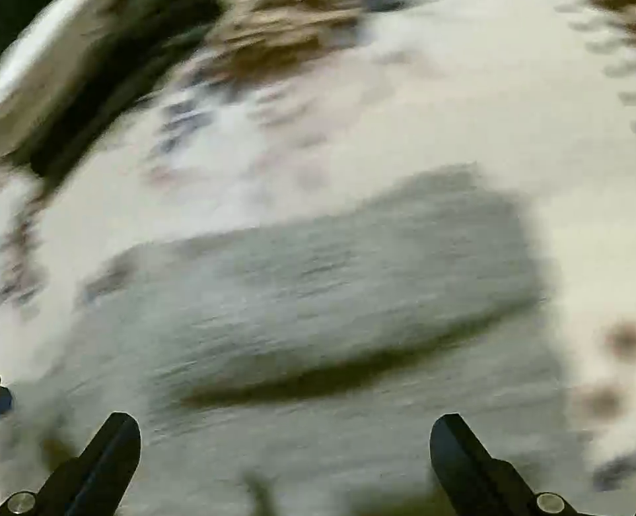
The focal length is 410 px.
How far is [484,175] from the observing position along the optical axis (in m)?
0.185

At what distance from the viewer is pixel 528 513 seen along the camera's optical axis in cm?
6.4

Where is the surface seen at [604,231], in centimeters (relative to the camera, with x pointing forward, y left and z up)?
(15.7, -13.9, 1.7)

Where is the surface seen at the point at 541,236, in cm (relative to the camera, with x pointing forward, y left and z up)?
(17.0, -10.7, 1.3)

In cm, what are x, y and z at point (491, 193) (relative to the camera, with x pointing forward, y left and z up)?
(18.2, -8.5, 3.3)

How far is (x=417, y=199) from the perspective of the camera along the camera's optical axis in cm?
19.4

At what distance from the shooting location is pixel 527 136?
17.7 centimetres

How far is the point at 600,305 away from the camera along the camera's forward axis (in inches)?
5.93

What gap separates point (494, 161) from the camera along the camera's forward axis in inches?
7.20

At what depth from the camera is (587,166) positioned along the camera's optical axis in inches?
6.51

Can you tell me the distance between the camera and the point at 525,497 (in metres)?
0.069

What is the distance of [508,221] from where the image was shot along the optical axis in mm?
176
